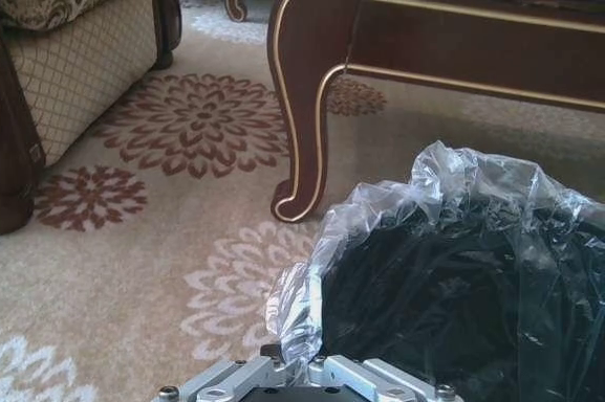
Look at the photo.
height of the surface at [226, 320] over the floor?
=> 0 mm.
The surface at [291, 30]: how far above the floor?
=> 350 mm.
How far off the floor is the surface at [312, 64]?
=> 308 mm.
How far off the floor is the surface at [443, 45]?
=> 360 mm.
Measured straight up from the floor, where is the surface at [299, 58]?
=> 312 mm.
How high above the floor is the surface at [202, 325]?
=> 0 mm.
